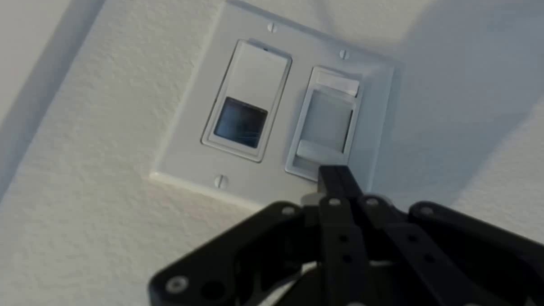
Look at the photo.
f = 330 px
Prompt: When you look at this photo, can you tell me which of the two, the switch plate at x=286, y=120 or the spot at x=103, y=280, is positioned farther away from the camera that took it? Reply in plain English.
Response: Looking at the switch plate at x=286, y=120 and the spot at x=103, y=280, the one further back is the switch plate at x=286, y=120.

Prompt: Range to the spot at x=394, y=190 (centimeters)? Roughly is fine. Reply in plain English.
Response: From the lens, the spot at x=394, y=190 is about 19 cm away.

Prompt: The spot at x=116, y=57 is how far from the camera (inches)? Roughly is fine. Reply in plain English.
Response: Looking through the camera, the spot at x=116, y=57 is about 7 in away.

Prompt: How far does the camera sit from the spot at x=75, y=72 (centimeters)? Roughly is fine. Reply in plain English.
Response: The camera sees the spot at x=75, y=72 at a depth of 17 cm.

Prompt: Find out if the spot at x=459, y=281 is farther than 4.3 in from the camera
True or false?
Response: false

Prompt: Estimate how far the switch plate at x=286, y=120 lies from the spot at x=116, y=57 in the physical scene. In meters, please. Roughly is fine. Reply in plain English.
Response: The actual distance between the spot at x=116, y=57 and the switch plate at x=286, y=120 is close to 0.10 m.

